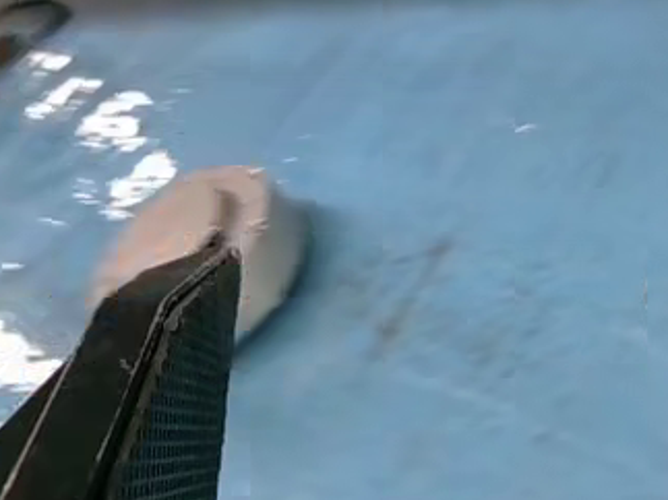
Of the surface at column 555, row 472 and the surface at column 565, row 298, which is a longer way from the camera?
surface at column 565, row 298
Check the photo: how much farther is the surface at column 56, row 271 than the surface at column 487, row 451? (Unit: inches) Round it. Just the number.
10
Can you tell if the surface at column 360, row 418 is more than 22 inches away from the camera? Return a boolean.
False
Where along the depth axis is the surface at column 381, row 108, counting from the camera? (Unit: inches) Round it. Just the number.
16
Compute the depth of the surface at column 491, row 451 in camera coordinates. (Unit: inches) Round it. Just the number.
10
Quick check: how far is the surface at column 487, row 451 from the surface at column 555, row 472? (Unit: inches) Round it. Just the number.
1
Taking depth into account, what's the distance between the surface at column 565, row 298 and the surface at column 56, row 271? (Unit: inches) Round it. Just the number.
13
